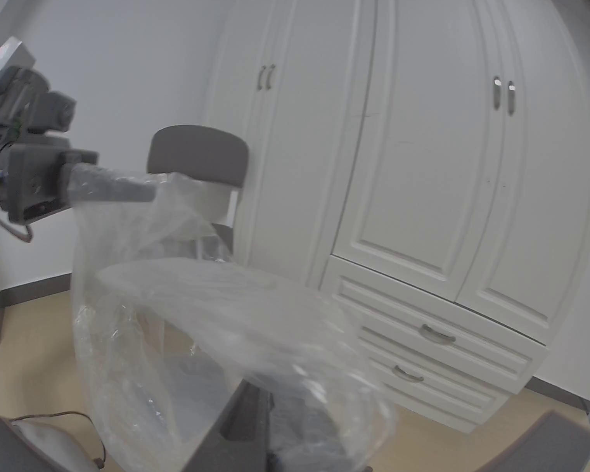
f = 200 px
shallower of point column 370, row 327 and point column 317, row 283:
point column 370, row 327
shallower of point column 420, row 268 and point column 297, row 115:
point column 420, row 268
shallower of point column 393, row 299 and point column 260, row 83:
point column 393, row 299
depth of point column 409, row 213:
526 mm
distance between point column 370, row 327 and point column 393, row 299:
119 mm
